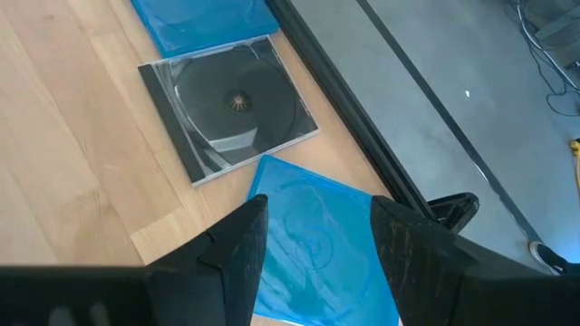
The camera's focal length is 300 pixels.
Which way — right or left — should the gripper move to line up with the round disc at (x=231, y=104)?
Options: right | left
left
is the round disc at (x=231, y=104) down or up from the blue jewel case at (x=317, y=230) in the photo? one word answer
Options: up | down
up
Does the gripper undershoot the blue jewel case at (x=317, y=230) with its fingertips when it advances 30cm in its pointing direction?
Options: Yes | No
No
